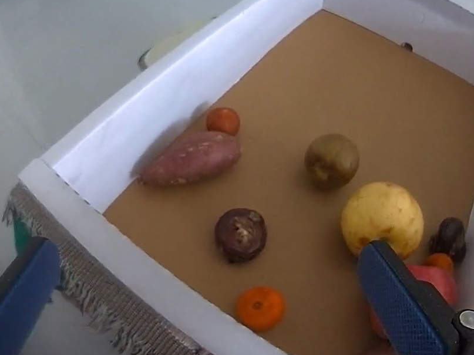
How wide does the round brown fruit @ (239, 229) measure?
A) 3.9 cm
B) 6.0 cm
A
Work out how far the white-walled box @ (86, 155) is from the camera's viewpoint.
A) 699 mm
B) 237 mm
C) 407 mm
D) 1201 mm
B
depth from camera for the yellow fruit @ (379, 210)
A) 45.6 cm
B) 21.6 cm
B
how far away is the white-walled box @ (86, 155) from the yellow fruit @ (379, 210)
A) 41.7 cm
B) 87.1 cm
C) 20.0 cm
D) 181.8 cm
C
